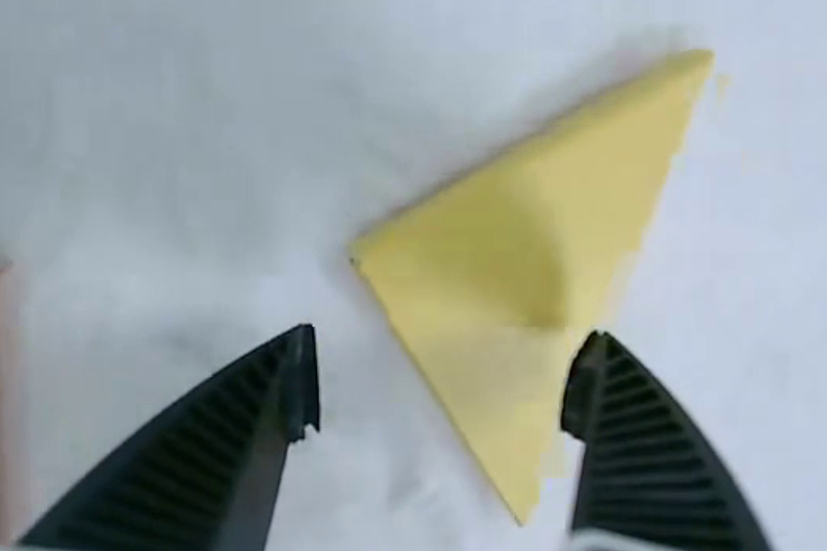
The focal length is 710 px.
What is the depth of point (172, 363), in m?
0.15
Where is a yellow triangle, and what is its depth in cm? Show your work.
Pixel: (493, 275)
Endpoints: (416, 206), (615, 287)
Apparent size = sqrt((615 - 416)**2 + (287 - 206)**2) = 215 px
Actual size ~ 4.6 cm
Distance = focal length * actual size / apparent size = 710 * 4.6 / 215 = 15.2 cm
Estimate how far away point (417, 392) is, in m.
0.16
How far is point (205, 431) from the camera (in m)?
0.10
